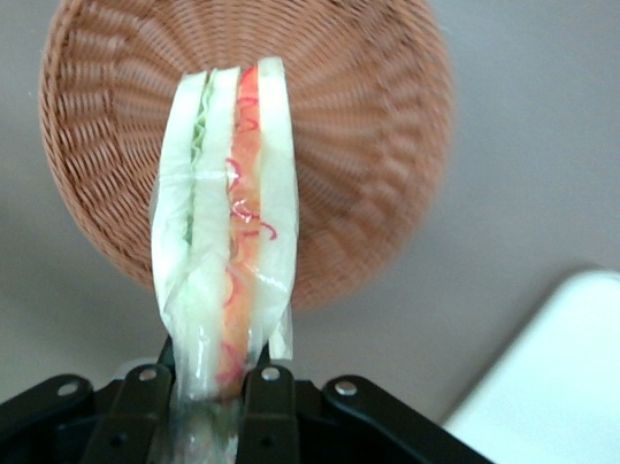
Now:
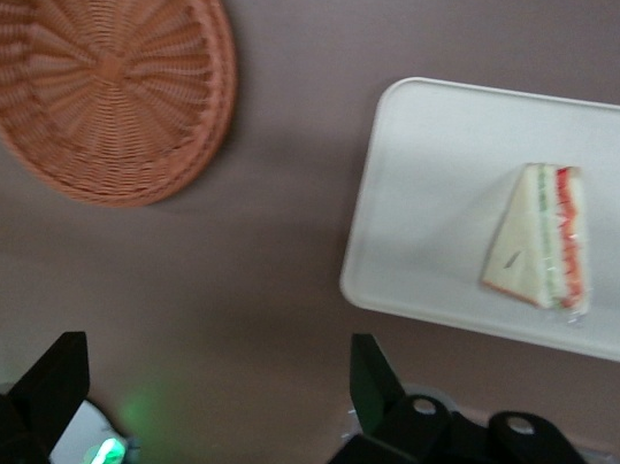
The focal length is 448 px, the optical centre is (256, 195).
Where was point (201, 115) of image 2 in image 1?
[339, 223]
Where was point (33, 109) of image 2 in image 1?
[104, 128]
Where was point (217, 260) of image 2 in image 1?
hidden
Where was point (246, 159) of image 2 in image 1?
[361, 284]
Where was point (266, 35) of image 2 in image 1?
[455, 153]
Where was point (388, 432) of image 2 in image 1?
on the gripper
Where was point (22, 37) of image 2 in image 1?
[129, 32]
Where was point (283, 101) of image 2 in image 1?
[439, 237]
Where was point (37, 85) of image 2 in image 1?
[121, 99]
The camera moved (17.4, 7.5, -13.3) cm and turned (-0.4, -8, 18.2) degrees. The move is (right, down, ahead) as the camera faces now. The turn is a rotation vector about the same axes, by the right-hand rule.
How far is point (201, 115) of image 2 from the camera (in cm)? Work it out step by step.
Match in image 1: (339, 223)
Lens distortion: small
Corrected for the turn = (339, 223) rotated by (0.4, 8, -18.2) degrees = (409, 182)
Disparity in x = 409 - 201 = 208 px
Pixels from centre = 409 - 256 = 153 px
Depth = (focal length * move right - pixels from centre * move ahead) / disparity = (448 * 17.4 - 153 * (-13.3)) / 208 = (7795.2 - (-2034.9)) / 208 = 9830.1 / 208 = 47.3 cm
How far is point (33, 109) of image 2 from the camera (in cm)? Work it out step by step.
Match in image 1: (104, 128)
Lens distortion: small
Corrected for the turn = (104, 128) rotated by (0.4, 8, -18.2) degrees = (157, 167)
Disparity in x = 157 - 33 = 124 px
Pixels from centre = 157 - 256 = -99 px
Depth = (focal length * move right - pixels from centre * move ahead) / disparity = (448 * 17.4 - (-99) * (-13.3)) / 124 = (7795.2 - 1316.7) / 124 = 6478.5 / 124 = 52.2 cm
